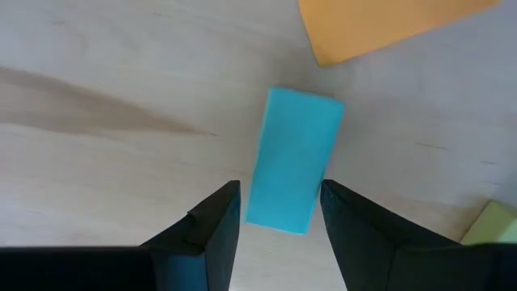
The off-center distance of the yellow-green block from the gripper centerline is 9.2 cm to the right.
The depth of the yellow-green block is 11.3 cm.
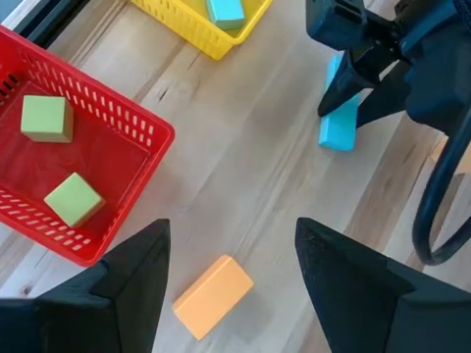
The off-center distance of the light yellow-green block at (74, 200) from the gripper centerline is 11.0 cm to the left.
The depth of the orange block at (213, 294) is 24.4 cm.
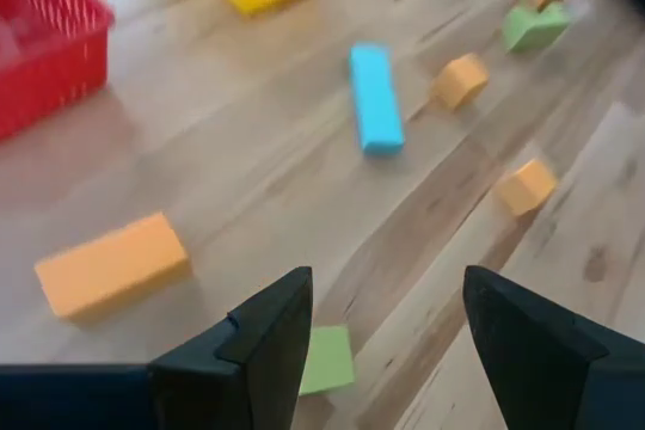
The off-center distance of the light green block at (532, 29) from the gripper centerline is 15.6 cm to the right.
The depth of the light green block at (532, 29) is 36.9 cm.
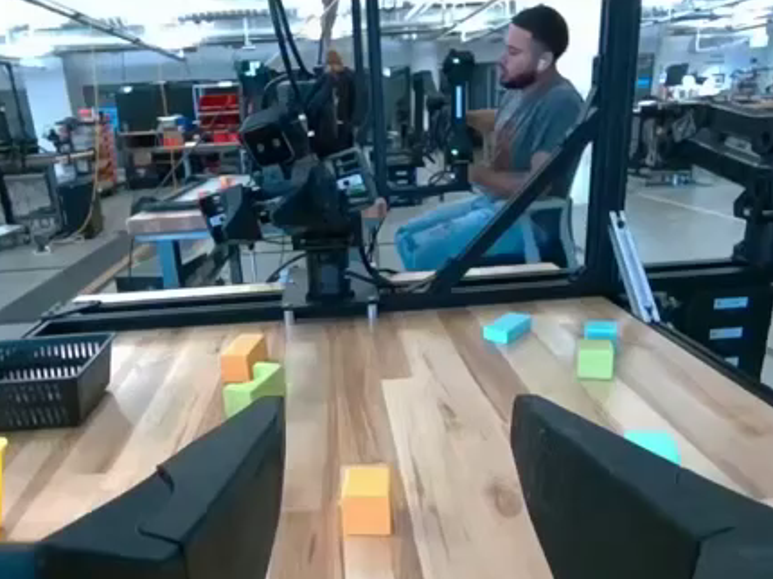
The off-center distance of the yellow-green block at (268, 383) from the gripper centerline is 8.9 cm to the left.
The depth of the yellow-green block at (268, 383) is 52.8 cm.
